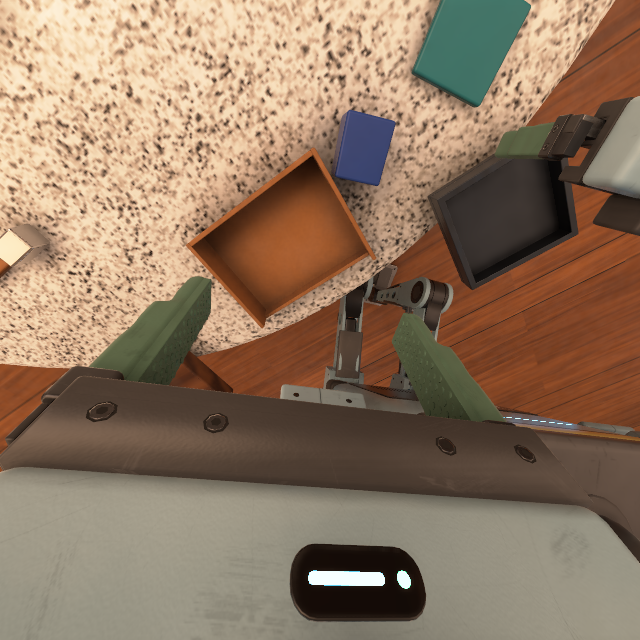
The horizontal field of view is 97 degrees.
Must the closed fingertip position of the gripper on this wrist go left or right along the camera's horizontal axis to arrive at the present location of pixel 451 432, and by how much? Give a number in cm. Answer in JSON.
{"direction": "right", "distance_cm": 3.8}

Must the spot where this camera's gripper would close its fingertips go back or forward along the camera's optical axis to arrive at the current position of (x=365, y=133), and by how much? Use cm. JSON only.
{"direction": "forward", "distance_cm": 12.9}

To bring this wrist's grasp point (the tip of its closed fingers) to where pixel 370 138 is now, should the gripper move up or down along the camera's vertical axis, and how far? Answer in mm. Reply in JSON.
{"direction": "up", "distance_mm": 178}

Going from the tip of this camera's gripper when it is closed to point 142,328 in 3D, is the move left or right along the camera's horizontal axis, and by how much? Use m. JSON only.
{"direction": "left", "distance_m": 0.054}

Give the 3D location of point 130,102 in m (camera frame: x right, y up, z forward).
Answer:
(-0.200, 0.229, 0.298)

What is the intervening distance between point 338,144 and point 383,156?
0.052 m

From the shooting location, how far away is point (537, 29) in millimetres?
286

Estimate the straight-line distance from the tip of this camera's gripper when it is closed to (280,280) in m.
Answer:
0.262

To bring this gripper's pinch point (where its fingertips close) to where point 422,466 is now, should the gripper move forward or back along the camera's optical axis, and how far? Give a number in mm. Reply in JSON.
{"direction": "back", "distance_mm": 95}

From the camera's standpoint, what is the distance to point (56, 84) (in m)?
0.287

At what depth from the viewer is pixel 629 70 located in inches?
36.29

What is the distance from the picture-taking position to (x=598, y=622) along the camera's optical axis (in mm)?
41

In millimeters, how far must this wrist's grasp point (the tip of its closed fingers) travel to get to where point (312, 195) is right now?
247

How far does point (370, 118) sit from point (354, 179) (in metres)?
0.055

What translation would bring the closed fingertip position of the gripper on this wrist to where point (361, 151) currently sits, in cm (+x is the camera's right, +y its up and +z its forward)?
(4.8, 16.8, 13.6)

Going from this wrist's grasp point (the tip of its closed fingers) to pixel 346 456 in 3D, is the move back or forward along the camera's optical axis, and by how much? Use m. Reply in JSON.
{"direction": "back", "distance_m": 0.096}

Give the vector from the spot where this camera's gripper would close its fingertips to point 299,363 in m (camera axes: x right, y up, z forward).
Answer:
(-0.101, -0.231, 1.318)

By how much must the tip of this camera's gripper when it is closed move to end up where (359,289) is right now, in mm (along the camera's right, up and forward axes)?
(112, 78, 608)

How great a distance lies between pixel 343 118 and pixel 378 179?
2.81 inches

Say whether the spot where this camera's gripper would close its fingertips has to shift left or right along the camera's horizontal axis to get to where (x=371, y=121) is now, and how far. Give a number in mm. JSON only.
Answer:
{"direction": "right", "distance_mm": 56}
